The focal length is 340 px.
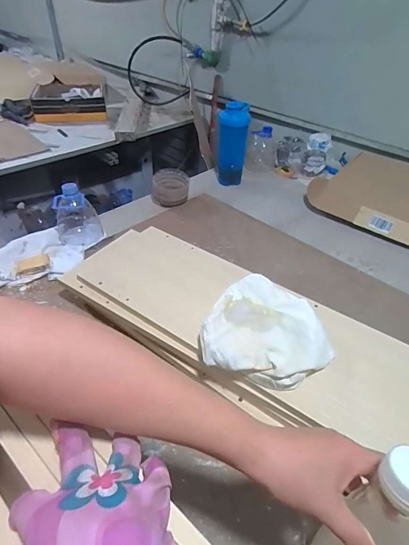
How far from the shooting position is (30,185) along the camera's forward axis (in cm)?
168.8

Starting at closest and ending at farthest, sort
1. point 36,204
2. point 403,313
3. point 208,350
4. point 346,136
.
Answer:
point 208,350
point 403,313
point 346,136
point 36,204

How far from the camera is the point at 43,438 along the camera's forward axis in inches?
10.64

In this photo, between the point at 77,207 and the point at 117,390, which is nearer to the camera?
the point at 117,390

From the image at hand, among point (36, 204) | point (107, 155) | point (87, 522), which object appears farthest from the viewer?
point (36, 204)

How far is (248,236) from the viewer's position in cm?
83.7

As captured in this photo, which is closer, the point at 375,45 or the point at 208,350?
the point at 208,350

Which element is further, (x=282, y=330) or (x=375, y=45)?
(x=375, y=45)

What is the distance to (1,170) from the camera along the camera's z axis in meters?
1.205

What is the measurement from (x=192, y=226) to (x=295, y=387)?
0.525 meters

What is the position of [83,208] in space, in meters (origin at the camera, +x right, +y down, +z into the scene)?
(-0.279, -0.148, 0.781)

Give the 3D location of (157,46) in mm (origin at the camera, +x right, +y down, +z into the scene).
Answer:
(-216, -1026, 1538)

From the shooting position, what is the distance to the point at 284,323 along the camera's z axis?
0.475 metres

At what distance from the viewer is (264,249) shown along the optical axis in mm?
801

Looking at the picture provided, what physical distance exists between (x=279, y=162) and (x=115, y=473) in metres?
1.114

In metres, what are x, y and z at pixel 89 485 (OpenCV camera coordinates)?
(-0.074, 0.138, 0.218)

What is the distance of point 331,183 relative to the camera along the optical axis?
0.956m

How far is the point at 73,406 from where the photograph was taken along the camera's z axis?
0.754ft

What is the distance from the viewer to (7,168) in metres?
1.214

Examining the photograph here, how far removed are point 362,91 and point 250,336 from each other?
1167 millimetres

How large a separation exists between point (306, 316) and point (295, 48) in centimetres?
112.4

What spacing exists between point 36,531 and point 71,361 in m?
0.095

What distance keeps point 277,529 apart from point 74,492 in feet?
0.966
